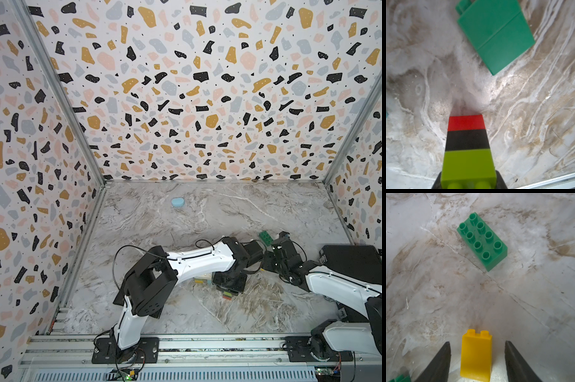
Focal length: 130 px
Forward distance along the tool axis, fingertips to the black brick at (x=466, y=139) in cm?
=> about 1.0 centimetres
What's the straight-line gap from fingertip to the lime brick at (x=468, y=164) in cm?
=> about 2.6 centimetres
How big is the sideways gap from the hand to the metal rail at (x=565, y=186), and which way in cm?
=> 14.4 centimetres to the right
How far apart sideways are the gripper tips and the red brick at (x=466, y=122), and in what direction in cm?
=> 0.4 centimetres to the left
Robot, how far forward along the gripper's pointing direction is the red brick at (x=466, y=122) from your fingertips in cm?
=> about 3.0 centimetres
